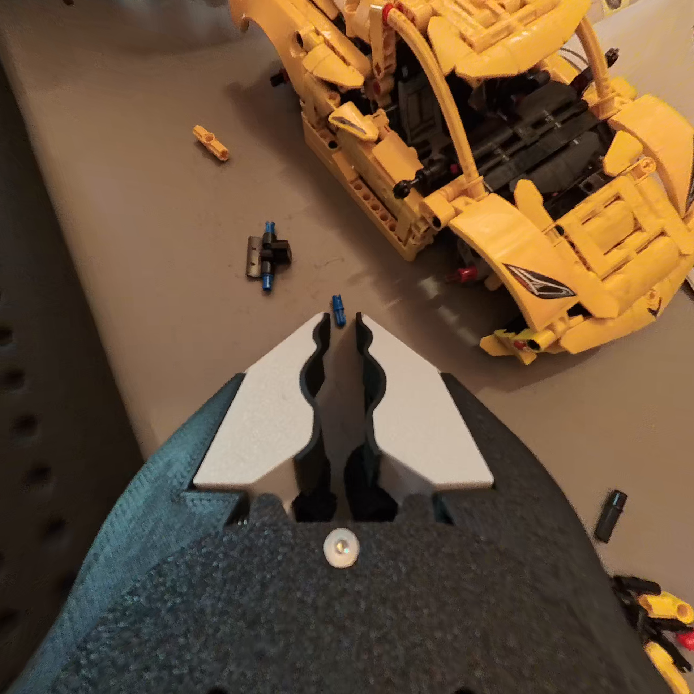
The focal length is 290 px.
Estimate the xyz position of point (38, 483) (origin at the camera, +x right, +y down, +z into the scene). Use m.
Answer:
(-0.123, 0.054, 0.116)

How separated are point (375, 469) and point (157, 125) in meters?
0.23

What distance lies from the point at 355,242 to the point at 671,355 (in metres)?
0.18

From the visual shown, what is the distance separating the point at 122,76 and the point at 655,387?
361 mm

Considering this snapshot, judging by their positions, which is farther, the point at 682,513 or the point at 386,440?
the point at 682,513

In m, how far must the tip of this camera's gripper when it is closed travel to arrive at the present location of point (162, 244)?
0.11

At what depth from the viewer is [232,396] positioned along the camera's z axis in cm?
8.6

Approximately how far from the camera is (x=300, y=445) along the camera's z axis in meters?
0.07

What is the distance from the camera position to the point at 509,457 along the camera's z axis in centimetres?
6.9

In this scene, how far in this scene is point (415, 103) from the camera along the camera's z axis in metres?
0.14

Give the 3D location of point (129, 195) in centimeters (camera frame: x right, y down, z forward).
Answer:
(-12.6, -8.8, 16.9)

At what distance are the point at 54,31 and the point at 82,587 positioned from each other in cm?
32.7

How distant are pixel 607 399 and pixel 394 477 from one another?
5.67 inches

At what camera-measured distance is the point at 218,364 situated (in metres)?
0.15

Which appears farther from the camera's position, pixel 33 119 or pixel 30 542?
pixel 33 119

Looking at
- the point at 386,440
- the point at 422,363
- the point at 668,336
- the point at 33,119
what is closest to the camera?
the point at 386,440

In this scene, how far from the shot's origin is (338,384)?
5.80 inches

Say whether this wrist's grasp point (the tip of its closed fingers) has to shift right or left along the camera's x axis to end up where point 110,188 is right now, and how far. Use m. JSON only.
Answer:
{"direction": "left", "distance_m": 0.137}

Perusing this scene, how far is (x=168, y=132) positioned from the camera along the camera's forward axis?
17.9cm

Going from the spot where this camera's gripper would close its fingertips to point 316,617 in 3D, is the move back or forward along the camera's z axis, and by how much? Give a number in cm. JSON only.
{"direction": "back", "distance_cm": 11.0}

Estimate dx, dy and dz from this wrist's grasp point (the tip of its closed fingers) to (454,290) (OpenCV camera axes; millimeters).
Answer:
(60, -16, 8)

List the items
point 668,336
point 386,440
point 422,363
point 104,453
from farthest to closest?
point 668,336
point 104,453
point 422,363
point 386,440

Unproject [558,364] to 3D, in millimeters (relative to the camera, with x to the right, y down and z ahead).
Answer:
(110, 9, 151)

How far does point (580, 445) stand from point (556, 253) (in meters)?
0.10

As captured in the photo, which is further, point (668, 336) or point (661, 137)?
point (668, 336)

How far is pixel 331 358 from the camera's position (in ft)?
0.49

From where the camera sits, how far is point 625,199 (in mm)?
125
